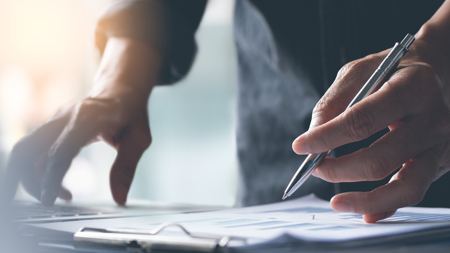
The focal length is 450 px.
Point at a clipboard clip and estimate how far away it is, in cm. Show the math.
Position in the image: (154, 239)
Opposite edges: (74, 234), (245, 241)
Size in the image = √((245 - 74)² + (241 - 234)²) = 171 px
Actual size ≈ 11.5 cm
Depth = focal length × actual size / size in the image = 450 × 11.5 / 171 = 30.3 cm
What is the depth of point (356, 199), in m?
0.44
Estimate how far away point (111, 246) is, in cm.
31.6
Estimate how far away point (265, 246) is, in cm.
27.6
